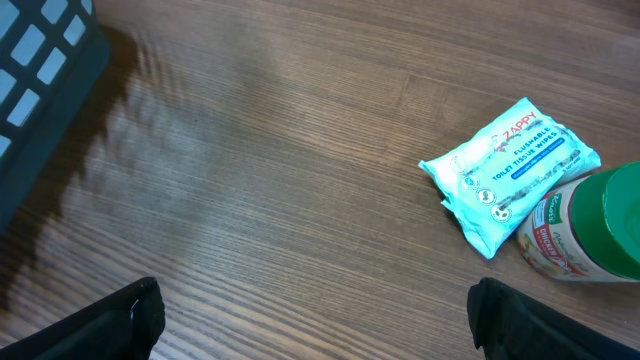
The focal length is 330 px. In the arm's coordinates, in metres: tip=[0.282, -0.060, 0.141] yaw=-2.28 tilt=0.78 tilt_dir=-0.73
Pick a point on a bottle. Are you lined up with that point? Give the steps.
Bottle: at (578, 233)
Going straight down, the gripper lands at: (314, 292)
Error right in the image ≈ 0.156 m
Error up in the image ≈ 0.033 m
Image right, in the arm's axes = (cos(yaw), sin(yaw)) = (cos(-2.28), sin(-2.28)) = (-0.651, -0.759)
Image up, in the arm's axes = (-sin(yaw), cos(yaw)) = (0.759, -0.651)
Move = error right × image right + error up × image up = 0.156 × (-0.651, -0.759) + 0.033 × (0.759, -0.651) = (-0.077, -0.140) m
New position = tip + move = (0.282, -0.060) + (-0.077, -0.140) = (0.205, -0.200) m
Length of the move = √((-0.077)² + (-0.140)²) = 0.160 m
Lined up (within 0.02 m)? 0.160 ≥ 0.02, so no
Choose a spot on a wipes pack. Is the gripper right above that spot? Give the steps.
Wipes pack: at (525, 154)
Going straight down, the gripper lands at: (314, 292)
Error right in the image ≈ 0.156 m
Error up in the image ≈ 0.099 m
Image right, in the arm's axes = (cos(yaw), sin(yaw)) = (cos(-2.28), sin(-2.28)) = (-0.651, -0.759)
Image up, in the arm's axes = (-sin(yaw), cos(yaw)) = (0.759, -0.651)
Move = error right × image right + error up × image up = 0.156 × (-0.651, -0.759) + 0.099 × (0.759, -0.651) = (-0.026, -0.183) m
New position = tip + move = (0.282, -0.060) + (-0.026, -0.183) = (0.256, -0.243) m
Length of the move = √((-0.026)² + (-0.183)²) = 0.185 m
Lined up (within 0.02 m)? 0.185 ≥ 0.02, so no
